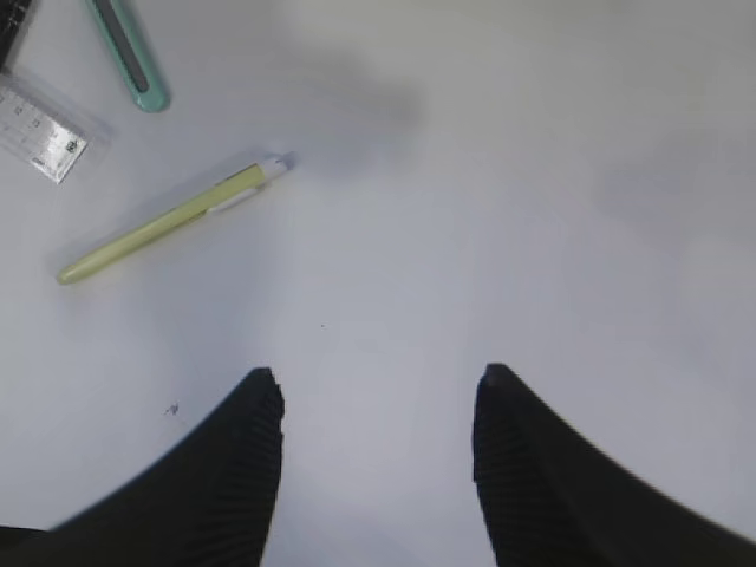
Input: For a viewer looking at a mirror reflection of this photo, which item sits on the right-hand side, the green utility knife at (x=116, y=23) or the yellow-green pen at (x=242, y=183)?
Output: The green utility knife
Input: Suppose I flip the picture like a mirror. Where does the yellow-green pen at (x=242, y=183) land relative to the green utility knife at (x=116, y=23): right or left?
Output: Left
